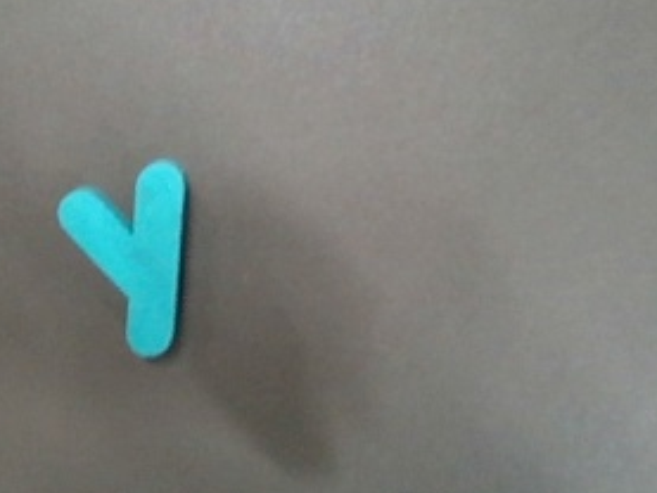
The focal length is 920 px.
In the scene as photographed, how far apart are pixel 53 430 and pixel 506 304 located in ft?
0.289

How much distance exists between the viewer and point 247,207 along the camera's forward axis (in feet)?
0.552

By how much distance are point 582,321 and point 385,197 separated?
0.139ft

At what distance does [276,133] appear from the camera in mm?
167

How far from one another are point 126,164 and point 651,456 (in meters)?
0.110

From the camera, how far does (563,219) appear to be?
17.3 cm

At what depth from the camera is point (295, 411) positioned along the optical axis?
175mm

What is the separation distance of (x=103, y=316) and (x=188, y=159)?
0.034 meters

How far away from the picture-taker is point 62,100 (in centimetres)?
16.3

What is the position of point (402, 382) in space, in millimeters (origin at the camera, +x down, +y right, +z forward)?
(25, 13, 175)

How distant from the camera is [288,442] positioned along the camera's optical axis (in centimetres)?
17.6

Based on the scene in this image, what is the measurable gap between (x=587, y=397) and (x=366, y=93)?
6.9cm

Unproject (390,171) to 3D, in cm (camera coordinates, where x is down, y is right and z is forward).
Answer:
(-1.4, 1.1, 16.9)

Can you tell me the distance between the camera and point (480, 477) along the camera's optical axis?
0.588 ft

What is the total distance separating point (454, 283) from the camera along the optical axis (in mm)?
173

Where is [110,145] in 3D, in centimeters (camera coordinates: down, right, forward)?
(-1.8, -4.0, 16.5)

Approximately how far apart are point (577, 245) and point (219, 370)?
0.069m

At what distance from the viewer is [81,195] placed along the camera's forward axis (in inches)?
6.25
